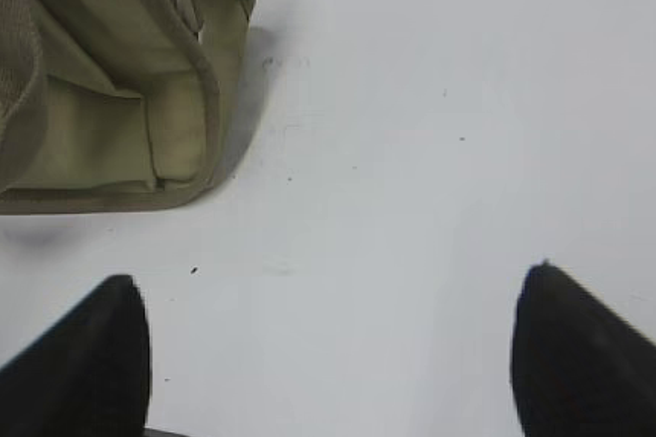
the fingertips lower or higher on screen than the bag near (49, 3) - lower
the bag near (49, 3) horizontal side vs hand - left
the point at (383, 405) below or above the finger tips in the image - below
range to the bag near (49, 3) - 12.6 inches
